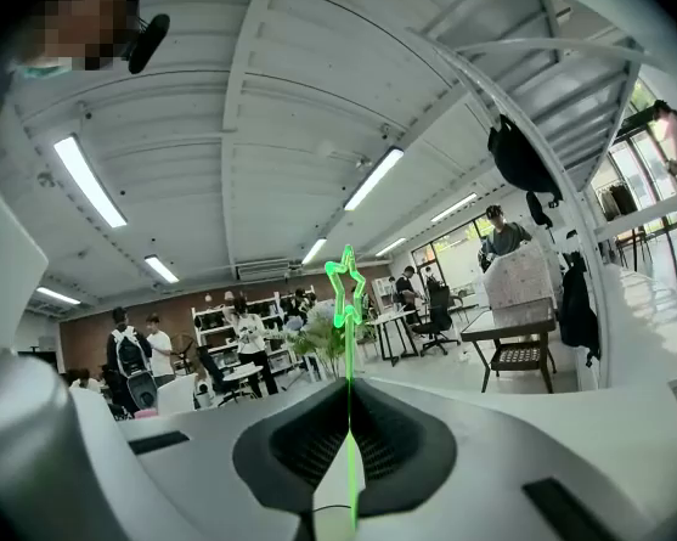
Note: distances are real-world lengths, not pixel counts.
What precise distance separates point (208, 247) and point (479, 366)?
5194 mm

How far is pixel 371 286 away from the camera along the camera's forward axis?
537.6 cm

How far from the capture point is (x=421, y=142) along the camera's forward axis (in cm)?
248.2

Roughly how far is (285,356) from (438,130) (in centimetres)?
575.1

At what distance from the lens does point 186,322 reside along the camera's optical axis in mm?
3889

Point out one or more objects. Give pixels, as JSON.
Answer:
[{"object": "green star stick", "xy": [349, 293]}]

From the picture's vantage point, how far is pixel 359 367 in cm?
315.4

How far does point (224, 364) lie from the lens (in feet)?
12.43

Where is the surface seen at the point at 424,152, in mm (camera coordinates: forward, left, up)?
(2722, -1451, 2059)

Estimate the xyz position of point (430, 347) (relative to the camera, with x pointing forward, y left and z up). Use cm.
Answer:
(288.8, -164.7, -135.4)

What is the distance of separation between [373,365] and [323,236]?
2.98m

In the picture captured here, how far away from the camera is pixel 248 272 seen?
15.878 feet

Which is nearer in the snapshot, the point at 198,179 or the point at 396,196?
the point at 198,179

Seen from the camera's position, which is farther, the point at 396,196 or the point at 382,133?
the point at 396,196

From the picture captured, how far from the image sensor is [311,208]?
3595mm

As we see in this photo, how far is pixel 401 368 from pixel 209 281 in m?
5.23

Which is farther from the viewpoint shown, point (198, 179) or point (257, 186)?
point (257, 186)

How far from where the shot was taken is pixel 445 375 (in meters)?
1.89
